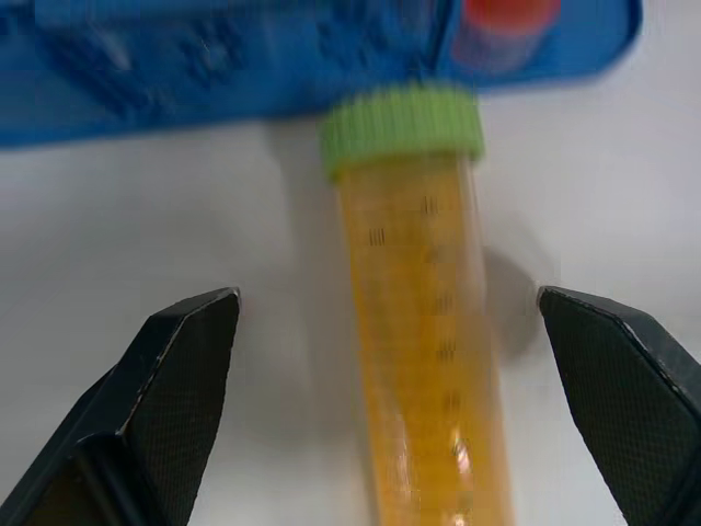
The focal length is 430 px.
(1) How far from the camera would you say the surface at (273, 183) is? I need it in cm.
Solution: 11.1 cm
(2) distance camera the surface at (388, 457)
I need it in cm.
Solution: 9.3 cm
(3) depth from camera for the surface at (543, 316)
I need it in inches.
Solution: 3.9 in
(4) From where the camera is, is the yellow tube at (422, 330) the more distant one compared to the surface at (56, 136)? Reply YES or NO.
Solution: NO
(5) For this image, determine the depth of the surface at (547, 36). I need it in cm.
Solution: 10.7 cm
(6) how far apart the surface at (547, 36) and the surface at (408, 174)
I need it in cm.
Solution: 5.7 cm
